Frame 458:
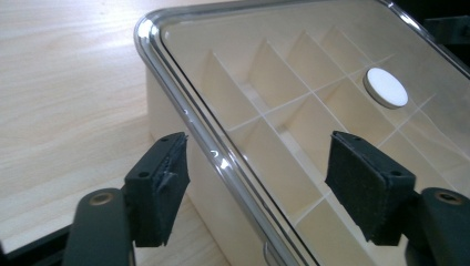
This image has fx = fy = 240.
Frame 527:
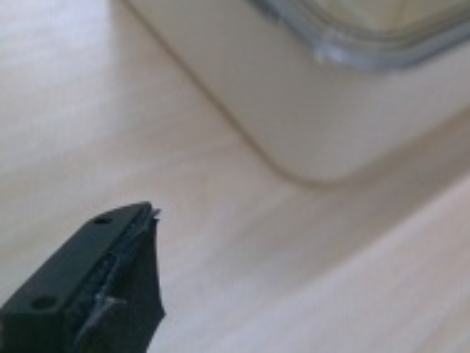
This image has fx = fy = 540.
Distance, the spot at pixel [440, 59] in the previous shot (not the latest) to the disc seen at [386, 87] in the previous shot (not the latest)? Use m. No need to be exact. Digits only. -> 0.14
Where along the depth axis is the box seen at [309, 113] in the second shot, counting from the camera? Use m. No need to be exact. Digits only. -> 0.20
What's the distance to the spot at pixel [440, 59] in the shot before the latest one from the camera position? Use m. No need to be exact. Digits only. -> 0.25
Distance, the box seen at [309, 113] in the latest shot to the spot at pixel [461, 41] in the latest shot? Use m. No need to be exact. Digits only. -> 0.06
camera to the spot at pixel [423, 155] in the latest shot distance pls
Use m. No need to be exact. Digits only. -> 0.26
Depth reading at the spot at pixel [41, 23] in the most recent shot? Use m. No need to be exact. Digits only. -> 0.28
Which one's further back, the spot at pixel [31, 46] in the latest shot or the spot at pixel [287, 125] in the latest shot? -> spot at pixel [31, 46] in the latest shot
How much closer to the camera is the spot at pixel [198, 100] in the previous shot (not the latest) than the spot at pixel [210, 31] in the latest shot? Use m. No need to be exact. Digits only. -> 0.12
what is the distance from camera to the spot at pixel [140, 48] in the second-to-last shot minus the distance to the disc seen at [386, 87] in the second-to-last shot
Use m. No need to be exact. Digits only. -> -0.06
